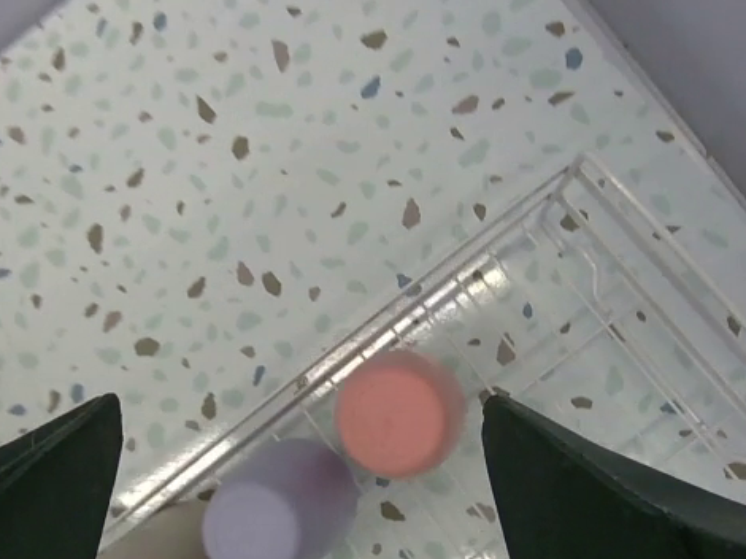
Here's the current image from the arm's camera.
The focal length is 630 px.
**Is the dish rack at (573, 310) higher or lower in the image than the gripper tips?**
In the image, the dish rack at (573, 310) appears higher than the gripper tips.

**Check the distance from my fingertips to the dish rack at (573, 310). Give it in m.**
It measures 0.341 m.

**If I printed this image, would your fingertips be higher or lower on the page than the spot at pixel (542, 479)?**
The fingertips are higher in the image.

